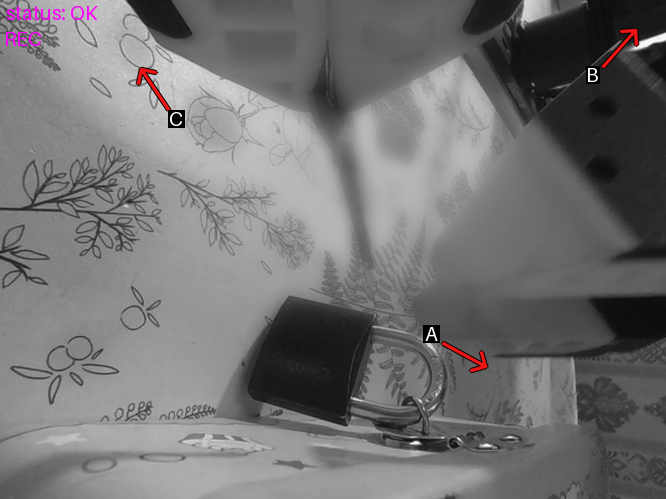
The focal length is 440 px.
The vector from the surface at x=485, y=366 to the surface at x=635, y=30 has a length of 294 mm.
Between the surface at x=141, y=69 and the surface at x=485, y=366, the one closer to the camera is the surface at x=141, y=69.
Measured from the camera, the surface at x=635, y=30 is 343 mm away.
